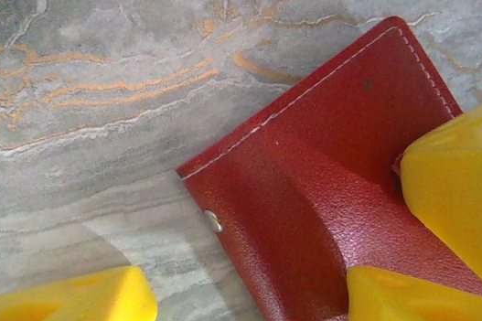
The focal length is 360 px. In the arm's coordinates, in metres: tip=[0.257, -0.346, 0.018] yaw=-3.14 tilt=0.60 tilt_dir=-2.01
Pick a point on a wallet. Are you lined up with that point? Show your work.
Wallet: pixel (297, 187)
Going straight down, the gripper lands at: (235, 280)
Error right in the picture ≈ 0.016 m
Error up in the picture ≈ 0.025 m
Picture right, in the arm's axes = (cos(yaw), sin(yaw)) = (cos(-3.14), sin(-3.14)) = (-1.000, -0.002)
Picture up, in the arm's axes = (-sin(yaw), cos(yaw)) = (0.002, -1.000)
Move = error right × picture right + error up × picture up = 0.016 × (-1.000, -0.002) + 0.025 × (0.002, -1.000) = (-0.016, -0.025) m
New position = tip + move = (0.257, -0.346) + (-0.016, -0.025) = (0.241, -0.371) m
Distance to move = √((-0.016)² + (-0.025)²) = 0.030 m
Lined up (within 0.02 m)? 0.030 ≥ 0.02, so no
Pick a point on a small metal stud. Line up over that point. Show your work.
Small metal stud: pixel (216, 226)
Going straight down, the gripper lands at: (235, 280)
Error right in the picture ≈ -0.006 m
Error up in the picture ≈ 0.015 m
Picture right, in the arm's axes = (cos(yaw), sin(yaw)) = (cos(-3.14), sin(-3.14)) = (-1.000, -0.002)
Picture up, in the arm's axes = (-sin(yaw), cos(yaw)) = (0.002, -1.000)
Move = error right × picture right + error up × picture up = -0.006 × (-1.000, -0.002) + 0.015 × (0.002, -1.000) = (0.006, -0.015) m
New position = tip + move = (0.257, -0.346) + (0.006, -0.015) = (0.263, -0.361) m
Distance to move = √(0.006² + (-0.015)²) = 0.016 m
Already lined up (within 0.02 m)? 0.016 < 0.02, so yes
